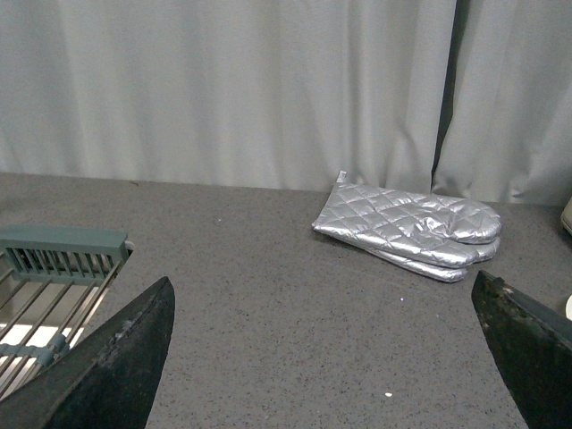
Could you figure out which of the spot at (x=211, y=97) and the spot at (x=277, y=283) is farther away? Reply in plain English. Of the spot at (x=211, y=97) and the spot at (x=277, y=283), the more remote from the camera is the spot at (x=211, y=97).
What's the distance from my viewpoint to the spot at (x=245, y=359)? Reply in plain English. The camera depth at the spot at (x=245, y=359) is 36.5 cm.
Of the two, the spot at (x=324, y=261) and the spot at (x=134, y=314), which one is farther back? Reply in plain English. Comparing the spot at (x=324, y=261) with the spot at (x=134, y=314), the object at greater depth is the spot at (x=324, y=261).
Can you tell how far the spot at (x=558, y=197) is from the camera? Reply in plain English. Looking through the camera, the spot at (x=558, y=197) is about 63.2 cm away.
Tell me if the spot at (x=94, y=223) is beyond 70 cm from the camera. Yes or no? no
